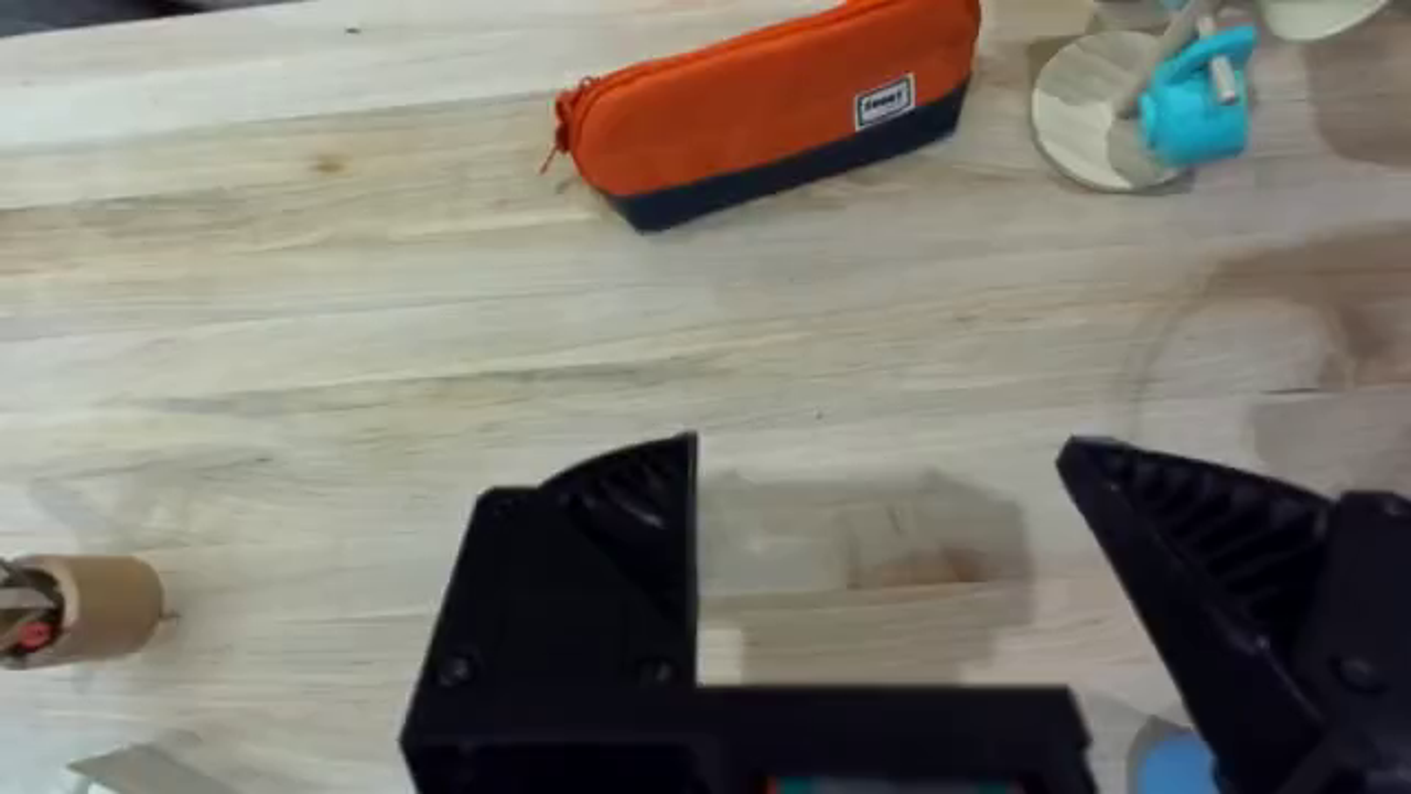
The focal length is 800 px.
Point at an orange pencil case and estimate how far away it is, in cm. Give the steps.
Location: (717, 124)
Edge pixels: (578, 168), (972, 46)
Size in pixels = √((972 - 578)² + (168 - 46)²) = 412 px
Physical size ≈ 22.9 cm
Depth = focal length × physical size / size in pixels = 800 × 22.9 / 412 = 44.5 cm
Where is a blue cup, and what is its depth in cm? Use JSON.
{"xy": [1193, 129], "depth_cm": 39.6}
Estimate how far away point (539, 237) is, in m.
0.506
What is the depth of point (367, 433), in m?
0.487
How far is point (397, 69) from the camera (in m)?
0.550
